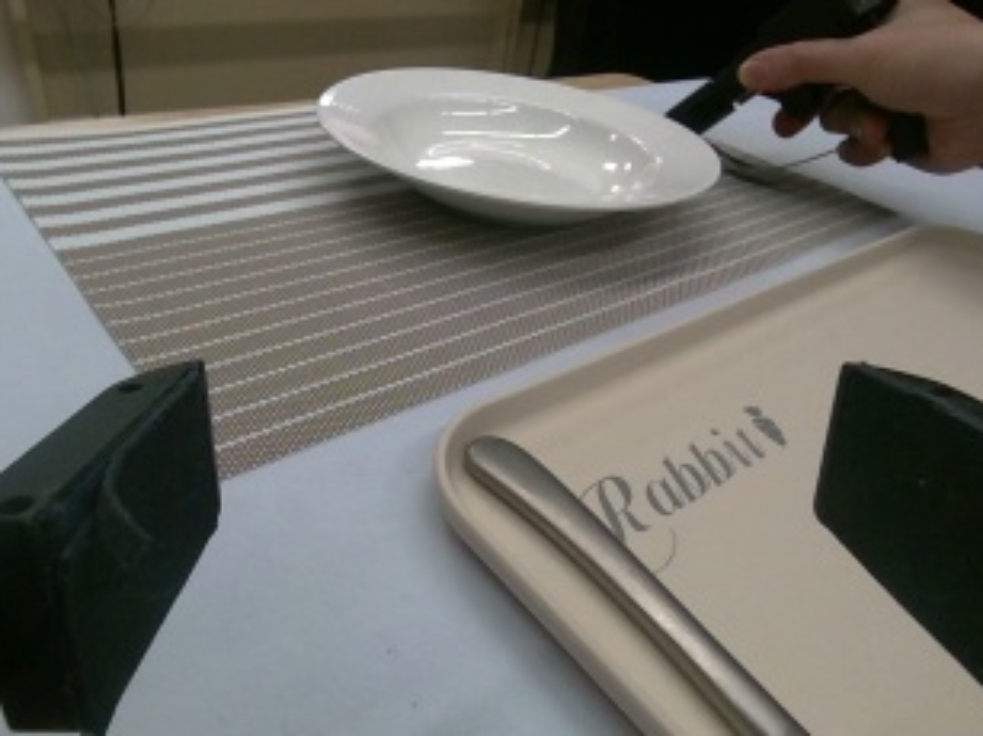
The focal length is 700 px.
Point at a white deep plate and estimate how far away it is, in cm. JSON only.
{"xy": [526, 152], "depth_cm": 42.2}
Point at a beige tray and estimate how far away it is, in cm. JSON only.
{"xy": [946, 308], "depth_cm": 32.9}
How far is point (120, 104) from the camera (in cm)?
140.2
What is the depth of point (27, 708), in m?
0.065
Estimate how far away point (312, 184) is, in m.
0.365
